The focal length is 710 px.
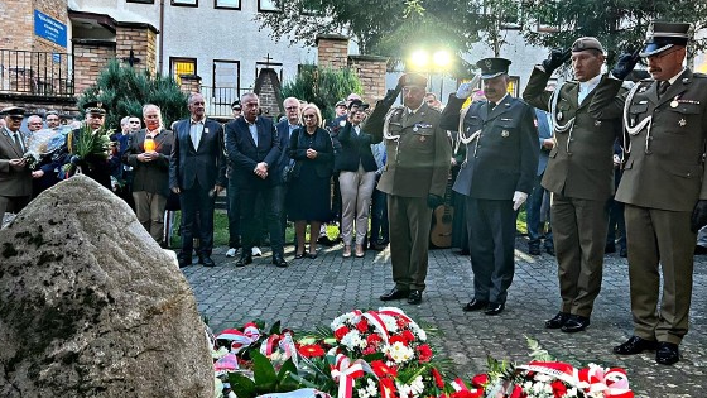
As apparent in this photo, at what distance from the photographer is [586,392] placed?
2844 millimetres

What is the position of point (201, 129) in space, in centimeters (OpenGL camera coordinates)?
(-200, 91, -937)

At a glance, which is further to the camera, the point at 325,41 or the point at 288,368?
the point at 325,41

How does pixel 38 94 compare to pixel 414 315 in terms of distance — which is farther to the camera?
pixel 38 94

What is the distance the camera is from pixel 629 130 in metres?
4.82

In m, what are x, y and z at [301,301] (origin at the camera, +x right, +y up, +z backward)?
(-0.49, -0.96, -6.67)

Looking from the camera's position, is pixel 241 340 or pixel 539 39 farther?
pixel 539 39

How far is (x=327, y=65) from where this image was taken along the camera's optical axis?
1705 cm

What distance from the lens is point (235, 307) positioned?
6.42m

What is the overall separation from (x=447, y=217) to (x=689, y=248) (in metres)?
6.36

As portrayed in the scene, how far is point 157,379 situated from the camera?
73.5 inches

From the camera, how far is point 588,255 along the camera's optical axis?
5277mm

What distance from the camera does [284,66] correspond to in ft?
98.8

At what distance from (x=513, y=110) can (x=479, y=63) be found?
51 cm

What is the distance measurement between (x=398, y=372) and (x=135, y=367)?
5.11 ft

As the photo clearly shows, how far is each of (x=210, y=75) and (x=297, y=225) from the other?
2159 centimetres

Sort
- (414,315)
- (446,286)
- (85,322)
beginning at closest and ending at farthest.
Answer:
(85,322) < (414,315) < (446,286)

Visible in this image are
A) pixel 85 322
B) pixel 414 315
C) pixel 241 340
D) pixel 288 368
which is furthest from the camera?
pixel 414 315

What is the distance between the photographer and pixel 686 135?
4.47m

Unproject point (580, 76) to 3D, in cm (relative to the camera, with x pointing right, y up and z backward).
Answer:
(173, 93, -537)

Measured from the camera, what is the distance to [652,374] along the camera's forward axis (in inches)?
165

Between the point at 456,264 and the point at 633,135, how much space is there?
4.67m

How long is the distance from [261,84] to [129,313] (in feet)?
53.1
